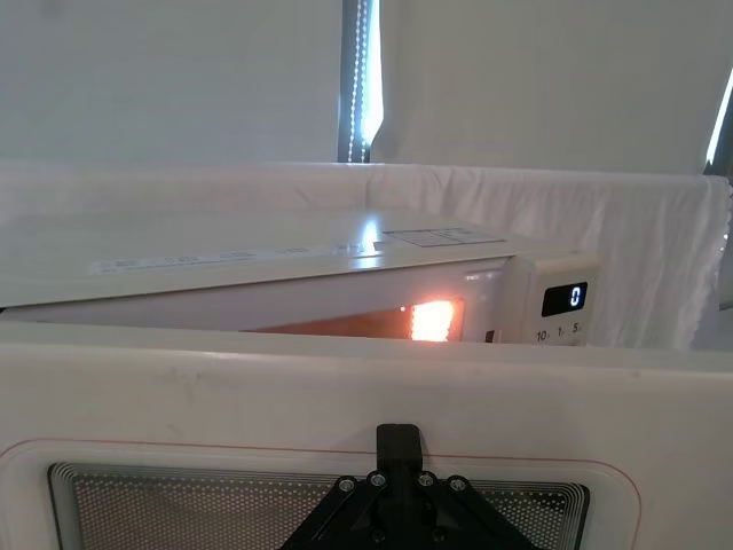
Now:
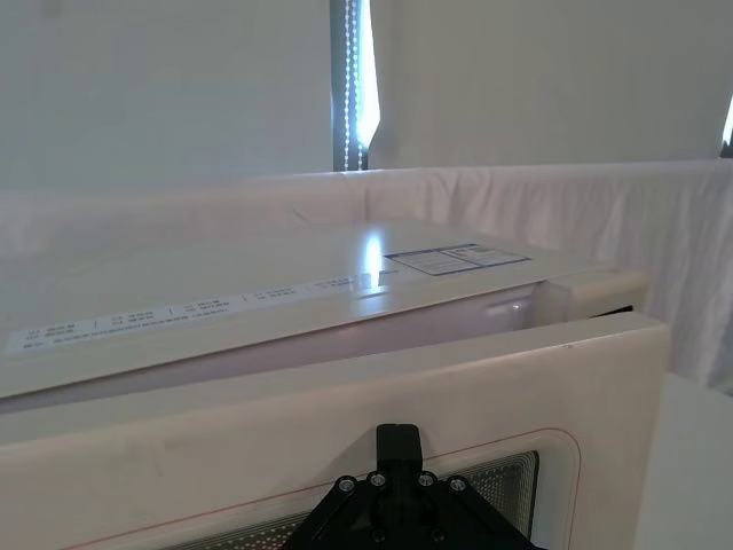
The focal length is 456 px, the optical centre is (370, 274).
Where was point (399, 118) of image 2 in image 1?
[400, 118]
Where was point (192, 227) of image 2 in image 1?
[212, 203]
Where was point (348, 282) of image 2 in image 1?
[347, 247]
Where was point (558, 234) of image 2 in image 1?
[541, 233]
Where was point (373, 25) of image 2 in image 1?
[382, 31]
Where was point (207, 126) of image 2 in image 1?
[224, 115]
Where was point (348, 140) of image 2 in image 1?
[353, 136]
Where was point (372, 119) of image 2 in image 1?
[376, 120]
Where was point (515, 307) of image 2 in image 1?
[489, 276]
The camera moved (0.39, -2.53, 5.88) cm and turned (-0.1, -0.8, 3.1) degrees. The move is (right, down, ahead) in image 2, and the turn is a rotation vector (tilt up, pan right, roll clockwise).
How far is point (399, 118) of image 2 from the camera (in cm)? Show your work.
Match in image 1: (400, 118)
Lens distortion: small
Without the rotation = (400, 118) rotated by (0.1, 0.8, -3.1) degrees = (398, 115)
Disparity in y = 115 - 118 = -3 px, too small to triangulate
Estimated depth ≈ 81.1 cm
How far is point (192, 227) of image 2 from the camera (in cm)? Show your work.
Match in image 1: (212, 203)
Lens distortion: small
Without the rotation = (212, 203) rotated by (0.1, 0.8, -3.1) degrees = (215, 211)
Disparity in x = 215 - 192 = 23 px
Pixels from centre = 215 - 370 = -155 px
Depth = (focal length · move right - pixels from centre · move ahead) / disparity = (456 · 0.39 - (-155) · 5.88) / 23 = (177.84 - (-911.4)) / 23 = 1089.24 / 23 = 47.4 cm
